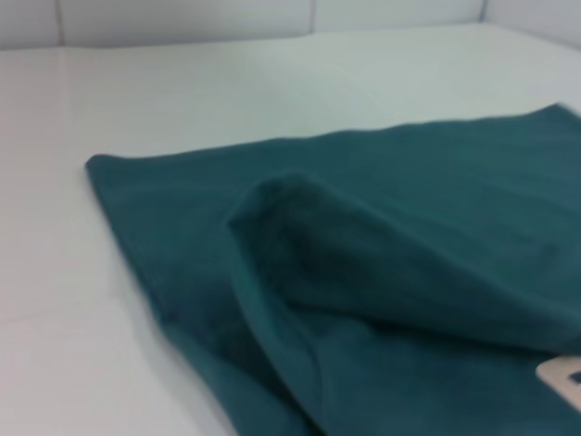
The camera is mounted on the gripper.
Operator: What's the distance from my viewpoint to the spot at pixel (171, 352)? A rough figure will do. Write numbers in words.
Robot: Three hundred millimetres
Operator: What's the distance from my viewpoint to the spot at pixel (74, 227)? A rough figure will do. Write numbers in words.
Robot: Three hundred ninety-nine millimetres
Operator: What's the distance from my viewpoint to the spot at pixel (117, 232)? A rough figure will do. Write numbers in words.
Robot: Three hundred ninety-five millimetres
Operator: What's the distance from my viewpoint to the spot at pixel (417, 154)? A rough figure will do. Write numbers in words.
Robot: Five hundred forty-eight millimetres
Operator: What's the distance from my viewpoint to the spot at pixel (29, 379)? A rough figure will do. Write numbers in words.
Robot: Two hundred seventy-eight millimetres
